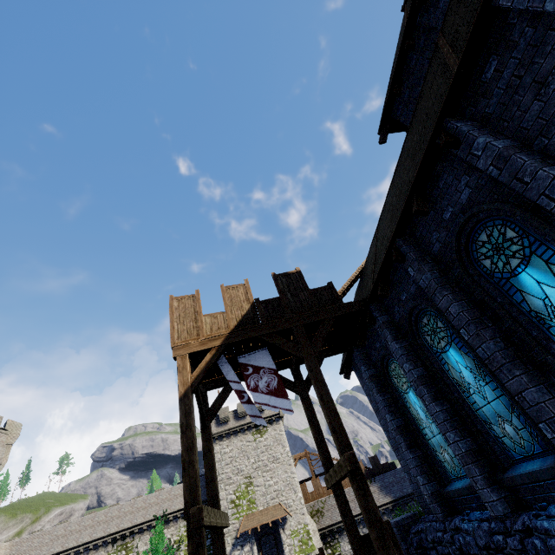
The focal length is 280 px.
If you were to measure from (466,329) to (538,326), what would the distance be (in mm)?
1173

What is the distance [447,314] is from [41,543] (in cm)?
5068

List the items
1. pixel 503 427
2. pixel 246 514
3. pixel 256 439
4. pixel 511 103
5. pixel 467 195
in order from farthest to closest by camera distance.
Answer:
pixel 256 439, pixel 246 514, pixel 503 427, pixel 467 195, pixel 511 103

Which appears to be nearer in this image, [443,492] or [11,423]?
[443,492]

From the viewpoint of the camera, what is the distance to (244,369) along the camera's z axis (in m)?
9.25

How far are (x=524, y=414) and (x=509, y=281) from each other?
270 cm

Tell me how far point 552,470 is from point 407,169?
23.4 feet

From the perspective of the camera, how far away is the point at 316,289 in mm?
10484

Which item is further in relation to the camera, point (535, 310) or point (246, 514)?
point (246, 514)

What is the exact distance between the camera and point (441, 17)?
840cm

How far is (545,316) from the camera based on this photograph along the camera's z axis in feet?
15.8

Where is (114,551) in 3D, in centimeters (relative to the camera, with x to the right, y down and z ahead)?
(-1884, 3180, 3216)

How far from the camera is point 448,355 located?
23.9 ft

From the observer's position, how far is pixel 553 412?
459 cm

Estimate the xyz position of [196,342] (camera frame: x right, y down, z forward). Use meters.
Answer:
(-2.62, 2.11, 8.95)

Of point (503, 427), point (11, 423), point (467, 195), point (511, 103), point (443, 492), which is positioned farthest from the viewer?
point (11, 423)

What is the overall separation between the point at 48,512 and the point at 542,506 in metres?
94.6

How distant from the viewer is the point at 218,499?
28.3ft

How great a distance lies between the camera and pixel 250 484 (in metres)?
34.0

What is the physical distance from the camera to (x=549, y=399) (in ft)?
15.5

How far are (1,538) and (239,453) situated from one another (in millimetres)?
62283

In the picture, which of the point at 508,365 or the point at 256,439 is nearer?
the point at 508,365

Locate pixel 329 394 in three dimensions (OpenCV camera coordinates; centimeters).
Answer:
(146, 331, 788)
